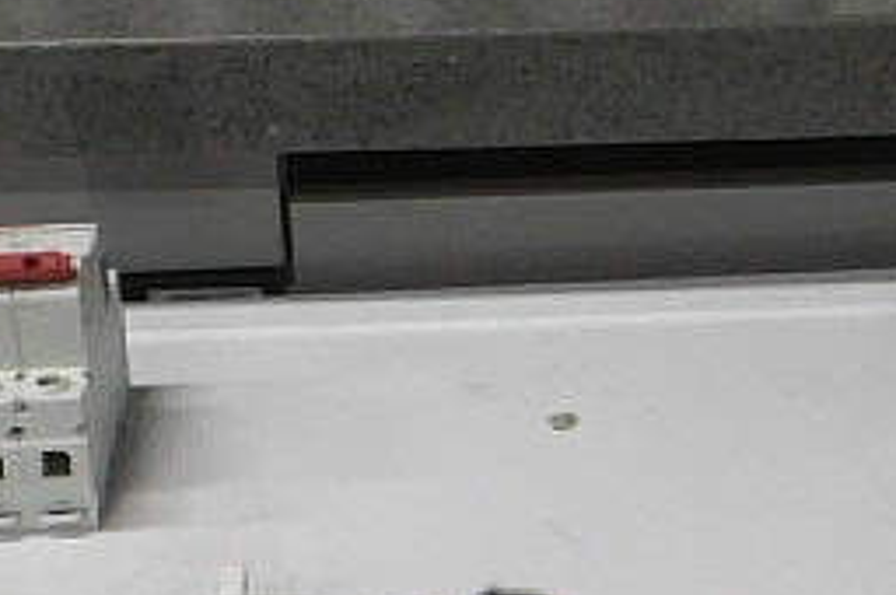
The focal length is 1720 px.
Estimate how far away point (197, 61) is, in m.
0.541
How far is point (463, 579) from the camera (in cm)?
44.8
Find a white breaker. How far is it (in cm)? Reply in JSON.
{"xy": [36, 327], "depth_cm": 45.8}
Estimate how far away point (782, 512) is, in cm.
47.2
